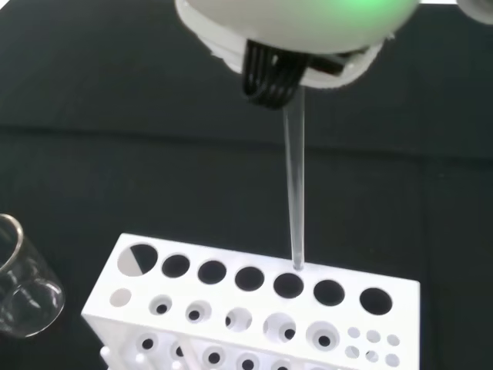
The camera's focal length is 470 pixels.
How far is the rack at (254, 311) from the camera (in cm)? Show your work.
Physical size ≈ 23.4 cm
Edges: (86, 301), (419, 301)
Size in pixels = 419 - 86 = 333 px
Distance from the camera = focal length × physical size / size in pixels = 470 × 23.4 / 333 = 33.0 cm
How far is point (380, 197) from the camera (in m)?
0.498
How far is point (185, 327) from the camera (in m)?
0.322
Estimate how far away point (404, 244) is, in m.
0.458
